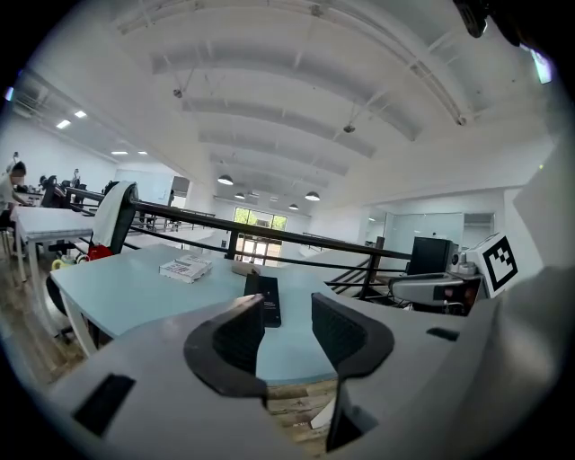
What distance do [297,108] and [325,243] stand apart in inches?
132.41

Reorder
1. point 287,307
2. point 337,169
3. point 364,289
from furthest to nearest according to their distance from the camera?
point 337,169, point 364,289, point 287,307

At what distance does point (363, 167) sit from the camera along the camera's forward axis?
13.308 ft

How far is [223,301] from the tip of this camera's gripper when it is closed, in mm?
462

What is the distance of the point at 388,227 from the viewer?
4.49 m

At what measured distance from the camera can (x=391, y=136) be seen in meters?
2.44

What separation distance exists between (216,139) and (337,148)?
411.6cm

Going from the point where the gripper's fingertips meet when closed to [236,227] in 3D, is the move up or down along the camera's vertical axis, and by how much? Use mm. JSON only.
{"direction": "up", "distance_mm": 69}

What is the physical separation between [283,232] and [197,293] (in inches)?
30.33

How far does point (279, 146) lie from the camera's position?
163.46 inches

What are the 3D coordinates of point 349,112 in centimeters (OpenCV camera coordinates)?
(134.8, -262.7, 234.0)

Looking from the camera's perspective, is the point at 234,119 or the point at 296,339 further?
the point at 234,119

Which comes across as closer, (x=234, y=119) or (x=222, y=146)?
(x=234, y=119)

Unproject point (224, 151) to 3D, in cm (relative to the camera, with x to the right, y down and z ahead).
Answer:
(-250.2, -304.2, 455.5)

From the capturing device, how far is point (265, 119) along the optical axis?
9.600 feet

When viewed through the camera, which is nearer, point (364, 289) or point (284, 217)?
point (364, 289)

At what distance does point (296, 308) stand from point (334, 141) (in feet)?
13.74

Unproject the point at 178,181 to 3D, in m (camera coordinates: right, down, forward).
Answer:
(-4.687, -2.072, 4.663)

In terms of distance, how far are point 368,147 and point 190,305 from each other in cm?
471.9

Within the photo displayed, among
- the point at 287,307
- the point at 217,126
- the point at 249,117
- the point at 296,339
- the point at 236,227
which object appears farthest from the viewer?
the point at 217,126

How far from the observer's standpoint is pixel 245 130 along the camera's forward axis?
353.4 cm

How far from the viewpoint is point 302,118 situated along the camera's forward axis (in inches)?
114.80

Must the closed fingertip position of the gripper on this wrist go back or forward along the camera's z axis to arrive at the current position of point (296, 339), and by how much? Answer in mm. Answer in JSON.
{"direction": "forward", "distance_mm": 218}

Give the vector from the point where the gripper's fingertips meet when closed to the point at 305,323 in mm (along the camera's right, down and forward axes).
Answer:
(50, 268, 297)

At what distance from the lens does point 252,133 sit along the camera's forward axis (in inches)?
143.66

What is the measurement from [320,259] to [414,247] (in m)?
1.76

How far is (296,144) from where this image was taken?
3.88 meters
